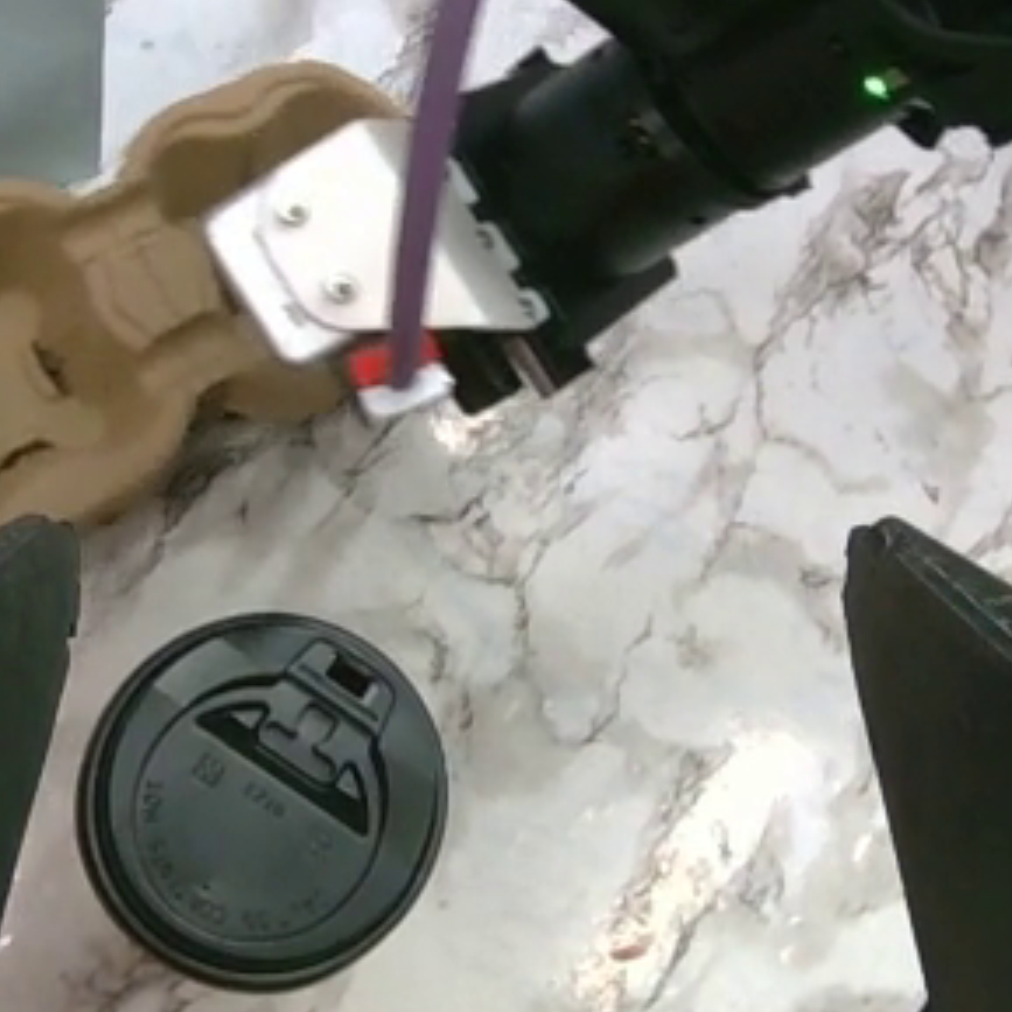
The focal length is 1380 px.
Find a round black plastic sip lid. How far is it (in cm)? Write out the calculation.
Pixel: (267, 786)
Endpoints: (178, 969), (346, 634)
Size in pixels = √((346 − 178)² + (969 − 634)²) = 375 px
Real size ≈ 8.6 cm
Distance from the camera = focal length × real size ÷ size in pixels = 1380 × 8.6 ÷ 375 = 31.6 cm
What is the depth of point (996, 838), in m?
0.104
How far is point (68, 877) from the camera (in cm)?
41.6
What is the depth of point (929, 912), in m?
0.120
